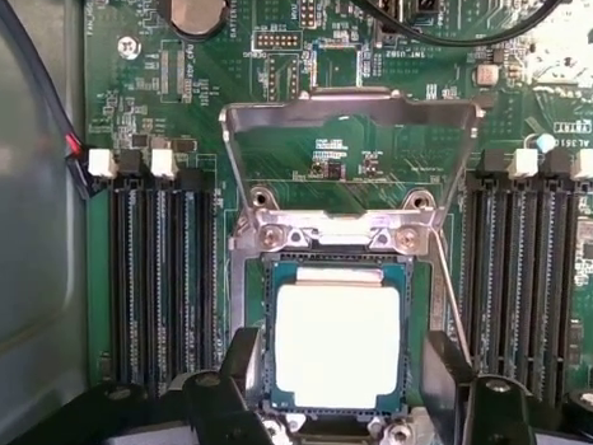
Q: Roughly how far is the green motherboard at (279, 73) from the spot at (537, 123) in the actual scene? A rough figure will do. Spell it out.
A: Ninety-two millimetres
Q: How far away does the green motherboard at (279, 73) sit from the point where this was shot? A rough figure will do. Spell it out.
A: One hundred seventy-three millimetres
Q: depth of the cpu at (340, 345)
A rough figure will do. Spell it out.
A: One hundred seventy-five millimetres
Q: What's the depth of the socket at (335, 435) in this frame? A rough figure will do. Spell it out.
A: One hundred eighty-two millimetres
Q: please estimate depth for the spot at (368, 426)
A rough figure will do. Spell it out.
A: One hundred eighty millimetres
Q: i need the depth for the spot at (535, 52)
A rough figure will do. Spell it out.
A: One hundred sixty-eight millimetres
